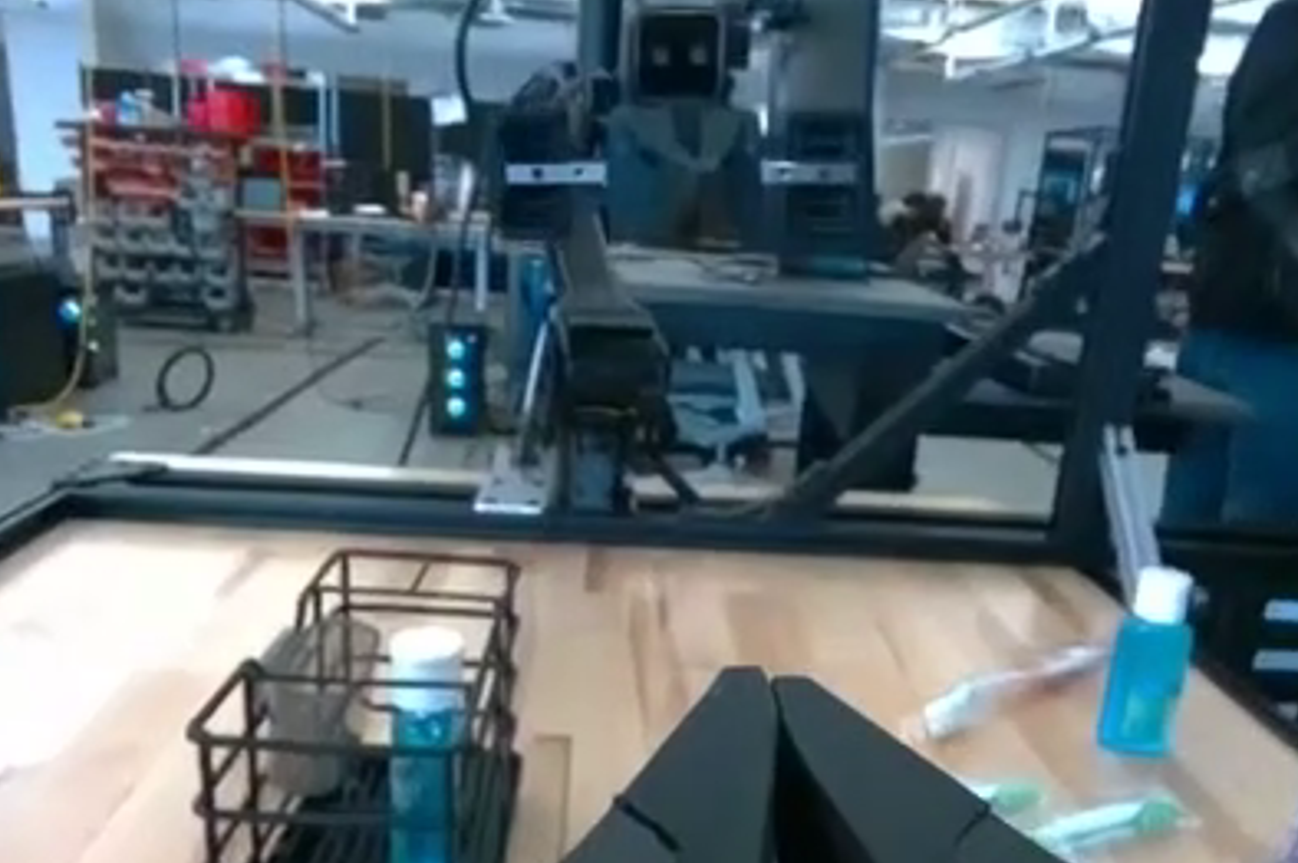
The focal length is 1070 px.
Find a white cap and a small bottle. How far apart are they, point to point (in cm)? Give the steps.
White cap: at (1164, 591), depth ≈ 52.5 cm
Small bottle: at (1148, 657), depth ≈ 52.5 cm
Gap across the image ≈ 3.4 cm
Depth gap = 52.5 − 52.5 = 0.0 cm
Total distance = √(gap across the image² + depth gap²) = √(3.4² + 0.0²) = 3.4 cm
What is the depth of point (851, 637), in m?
0.670
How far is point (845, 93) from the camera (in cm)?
121.6
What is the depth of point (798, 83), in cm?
124.4
